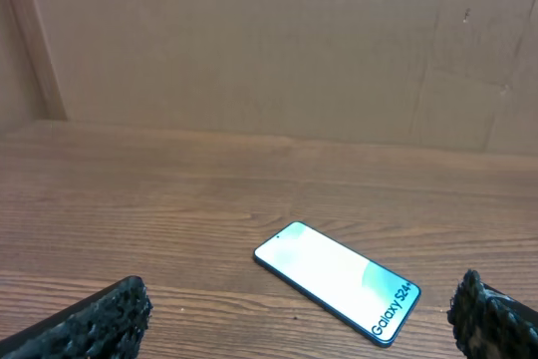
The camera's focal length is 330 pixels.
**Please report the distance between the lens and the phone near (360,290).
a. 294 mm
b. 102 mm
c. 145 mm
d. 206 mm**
a

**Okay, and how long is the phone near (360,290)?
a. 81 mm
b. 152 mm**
b

